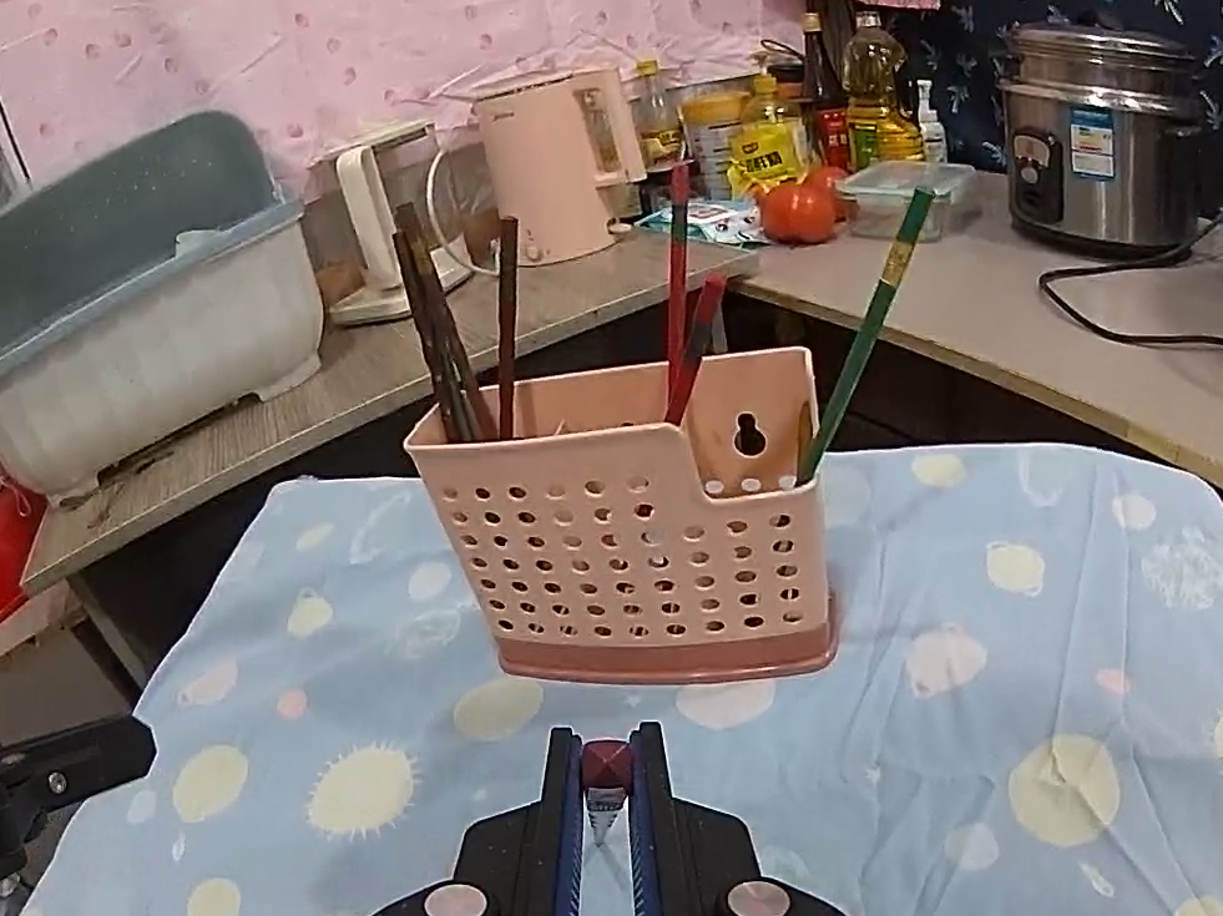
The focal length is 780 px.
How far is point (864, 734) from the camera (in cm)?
33.6
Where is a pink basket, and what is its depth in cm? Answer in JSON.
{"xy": [627, 543], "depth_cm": 34.8}
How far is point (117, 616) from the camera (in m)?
0.68
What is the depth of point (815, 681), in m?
0.37
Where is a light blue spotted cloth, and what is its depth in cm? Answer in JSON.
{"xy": [1071, 735], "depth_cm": 29.4}
